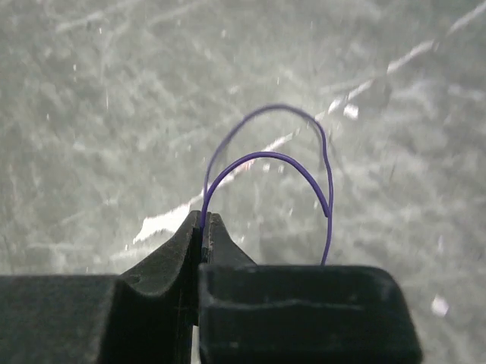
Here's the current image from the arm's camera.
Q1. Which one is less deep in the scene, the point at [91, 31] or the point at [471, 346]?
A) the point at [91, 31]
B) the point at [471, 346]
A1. B)

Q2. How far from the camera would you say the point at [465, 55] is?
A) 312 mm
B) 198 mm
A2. B)

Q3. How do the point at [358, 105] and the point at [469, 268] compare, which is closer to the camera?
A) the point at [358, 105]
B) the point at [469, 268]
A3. B)

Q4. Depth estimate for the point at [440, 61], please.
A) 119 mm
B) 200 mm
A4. B)

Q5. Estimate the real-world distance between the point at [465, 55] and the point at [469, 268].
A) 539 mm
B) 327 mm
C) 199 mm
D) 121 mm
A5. D)

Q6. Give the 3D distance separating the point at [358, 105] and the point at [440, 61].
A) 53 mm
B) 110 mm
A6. A)

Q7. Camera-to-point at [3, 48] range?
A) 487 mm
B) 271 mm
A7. B)

